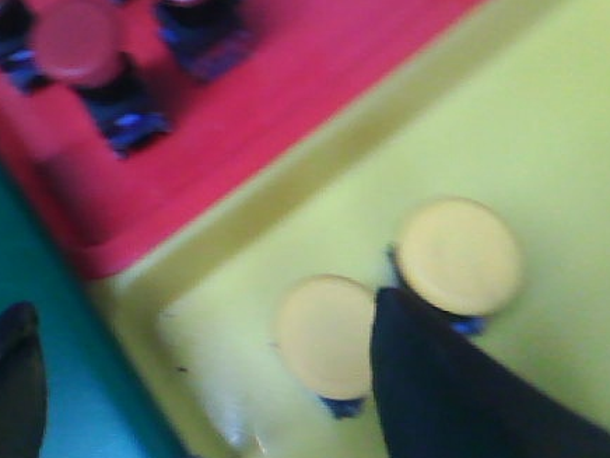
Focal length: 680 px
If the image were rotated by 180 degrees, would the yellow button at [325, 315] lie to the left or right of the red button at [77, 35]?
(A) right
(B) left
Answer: B
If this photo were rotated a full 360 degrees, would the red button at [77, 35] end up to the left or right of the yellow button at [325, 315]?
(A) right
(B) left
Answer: B
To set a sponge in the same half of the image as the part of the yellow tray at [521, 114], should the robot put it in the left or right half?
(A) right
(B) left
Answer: A
